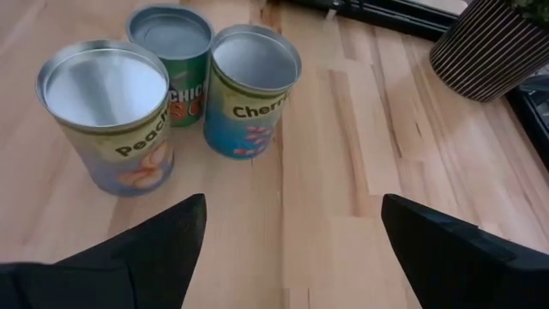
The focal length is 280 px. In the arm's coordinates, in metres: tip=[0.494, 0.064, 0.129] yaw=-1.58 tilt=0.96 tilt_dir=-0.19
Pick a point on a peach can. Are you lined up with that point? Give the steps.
Peach can: at (107, 121)
Spot straight below the gripper: (242, 270)
Gap right in the image ≈ -0.093 m
Gap up in the image ≈ 0.052 m
Image right, in the arm's axes = (cos(yaw), sin(yaw)) = (cos(-1.58), sin(-1.58)) = (-0.009, -1.000)
Image up, in the arm's axes = (-sin(yaw), cos(yaw)) = (1.000, -0.009)
Move = gap right × image right + gap up × image up = -0.093 × (-0.009, -1.000) + 0.052 × (1.000, -0.009) = (0.053, 0.093) m
Target = tip + move = (0.494, 0.064) + (0.053, 0.093) = (0.547, 0.157) m
Length of the move = √(0.053² + 0.093²) = 0.107 m
Lined up (within 0.02 m)? 0.107 ≥ 0.02, so no
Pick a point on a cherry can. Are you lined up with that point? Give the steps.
Cherry can: at (250, 89)
Spot straight below the gripper: (242, 270)
Gap right in the image ≈ -0.018 m, ignoring height (the point only appears right of the landing spot because of the viewpoint)
Gap up in the image ≈ 0.098 m
Image right, in the arm's axes = (cos(yaw), sin(yaw)) = (cos(-1.58), sin(-1.58)) = (-0.009, -1.000)
Image up, in the arm's axes = (-sin(yaw), cos(yaw)) = (1.000, -0.009)
Move = gap right × image right + gap up × image up = -0.018 × (-0.009, -1.000) + 0.098 × (1.000, -0.009) = (0.098, 0.017) m
Target = tip + move = (0.494, 0.064) + (0.098, 0.017) = (0.592, 0.081) m
Length of the move = √(0.098² + 0.017²) = 0.099 m
Lined up (within 0.02 m)? 0.099 ≥ 0.02, so no
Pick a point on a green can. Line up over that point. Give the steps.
Green can: at (172, 46)
Spot straight below the gripper: (242, 270)
Gap right in the image ≈ -0.078 m
Gap up in the image ≈ 0.141 m
Image right, in the arm's axes = (cos(yaw), sin(yaw)) = (cos(-1.58), sin(-1.58)) = (-0.009, -1.000)
Image up, in the arm's axes = (-sin(yaw), cos(yaw)) = (1.000, -0.009)
Move = gap right × image right + gap up × image up = -0.078 × (-0.009, -1.000) + 0.141 × (1.000, -0.009) = (0.142, 0.077) m
Target = tip + move = (0.494, 0.064) + (0.142, 0.077) = (0.636, 0.141) m
Length of the move = √(0.142² + 0.077²) = 0.162 m
Lined up already (within 0.02 m)? 0.162 ≥ 0.02, so no
